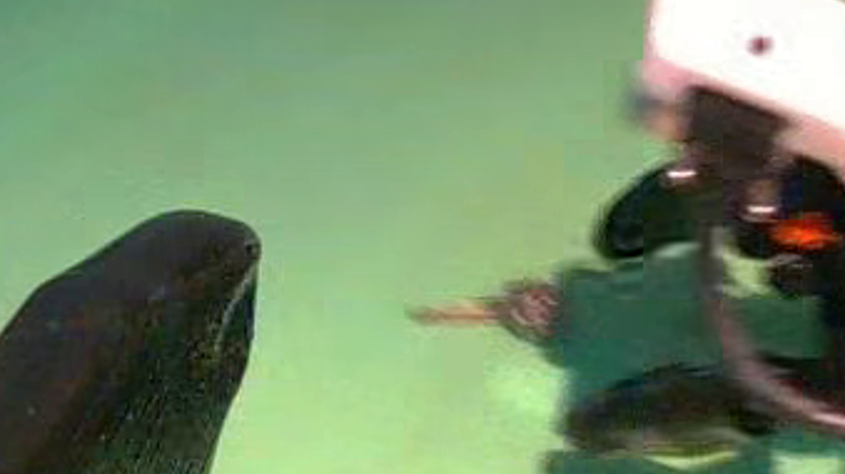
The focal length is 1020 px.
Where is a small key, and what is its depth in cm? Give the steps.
Pixel: (524, 310)
Edges: (410, 313), (559, 313)
Size in pixels = 559 - 410 = 149 px
Actual size: about 5.4 cm
Depth = focal length * actual size / size in pixels = 1020 * 5.4 / 149 = 37.0 cm
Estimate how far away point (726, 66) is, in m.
0.22
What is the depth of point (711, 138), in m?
0.23
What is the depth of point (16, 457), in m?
0.06
